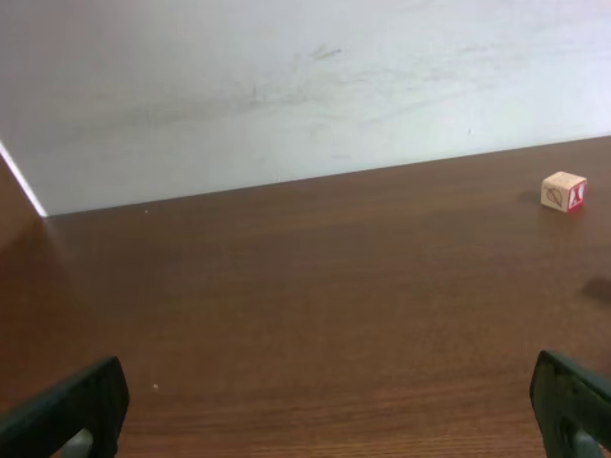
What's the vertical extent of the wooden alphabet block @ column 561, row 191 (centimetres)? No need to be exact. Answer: around 3cm
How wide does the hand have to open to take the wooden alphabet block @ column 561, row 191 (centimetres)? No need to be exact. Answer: around 4cm
